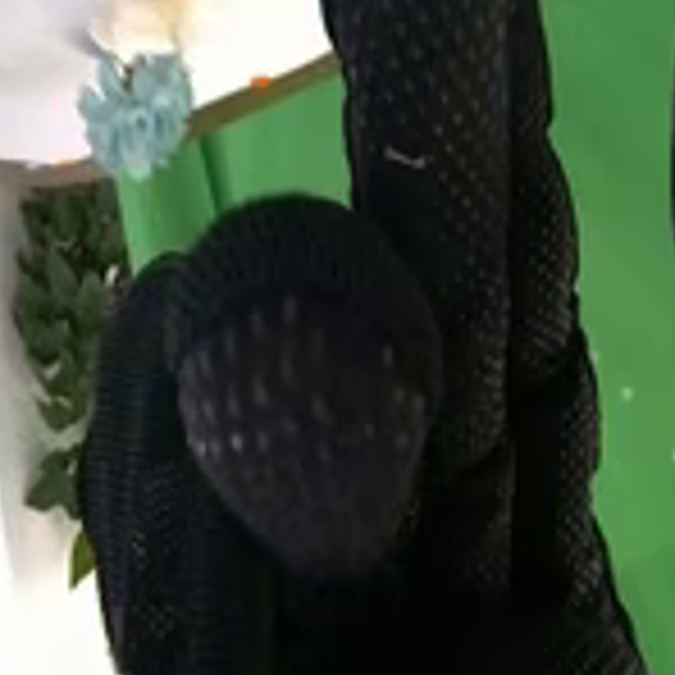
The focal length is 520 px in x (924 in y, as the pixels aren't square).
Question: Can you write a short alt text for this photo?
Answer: A black textured glove in front of a green surface, with a pale blue flower and dark leaves to the left.

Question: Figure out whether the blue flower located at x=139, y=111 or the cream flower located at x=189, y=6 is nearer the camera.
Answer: The cream flower

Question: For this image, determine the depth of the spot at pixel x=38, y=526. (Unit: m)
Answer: 2.763m

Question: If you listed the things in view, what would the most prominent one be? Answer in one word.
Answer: Glove

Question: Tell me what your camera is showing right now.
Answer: A black glove-like shape with small pale dots fills much of the view, with a green surface, a blue flower, a cream bloom and some leafy greenery behind it.

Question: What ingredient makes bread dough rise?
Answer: Yeast

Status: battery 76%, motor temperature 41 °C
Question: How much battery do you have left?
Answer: 76%

